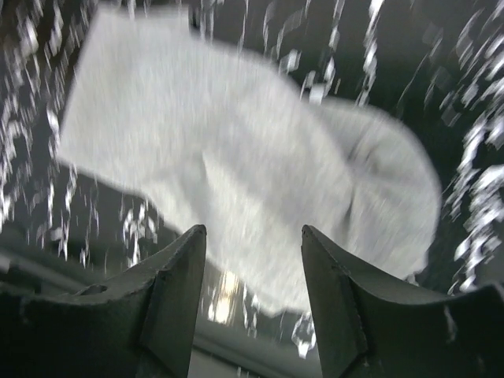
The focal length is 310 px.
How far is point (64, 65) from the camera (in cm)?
43.3
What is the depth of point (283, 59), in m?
0.327
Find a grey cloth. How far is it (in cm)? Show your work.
Location: (186, 122)
Opposite edges: (74, 84), (425, 263)
Apparent size = √((425 − 74)² + (263 − 84)²) = 394 px
True size ≈ 44.6 cm
Distance = focal length × true size / apparent size = 310 × 44.6 / 394 = 35.1 cm
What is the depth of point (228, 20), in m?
0.351
